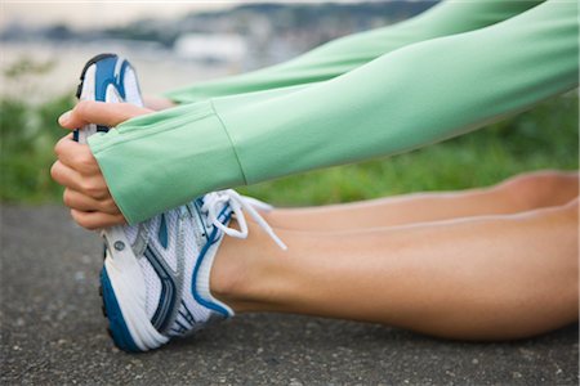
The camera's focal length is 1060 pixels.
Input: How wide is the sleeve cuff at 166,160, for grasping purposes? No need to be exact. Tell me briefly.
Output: roughly 10 cm
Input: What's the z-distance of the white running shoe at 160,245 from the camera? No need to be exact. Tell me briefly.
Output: Estimated at 90 cm.
